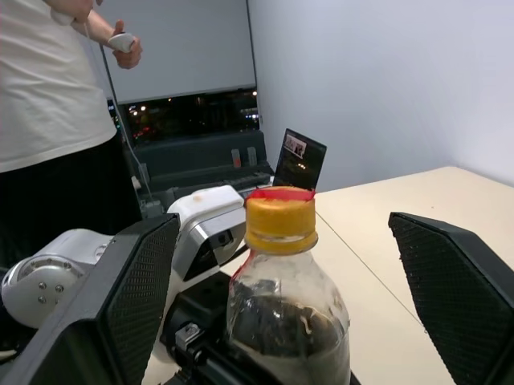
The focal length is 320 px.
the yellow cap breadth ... 0.024 metres
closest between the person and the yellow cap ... The yellow cap
